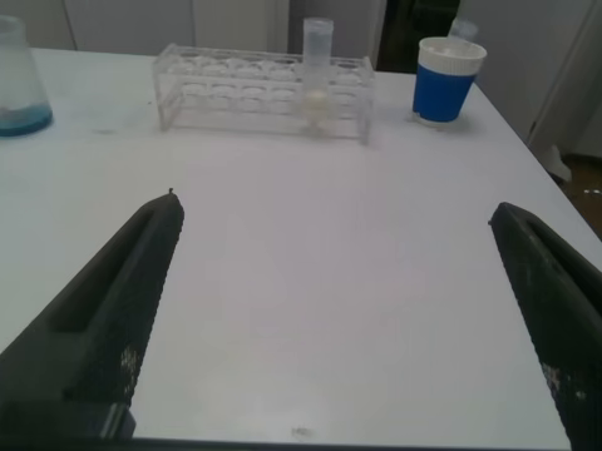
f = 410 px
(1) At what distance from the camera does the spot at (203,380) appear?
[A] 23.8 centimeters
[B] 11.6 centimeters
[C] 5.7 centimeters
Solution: A
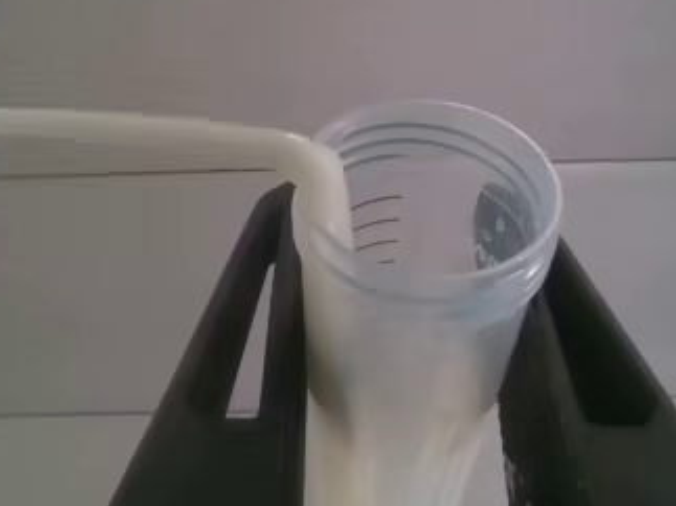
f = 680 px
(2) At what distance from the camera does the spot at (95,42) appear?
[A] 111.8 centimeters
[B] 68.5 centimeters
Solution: A
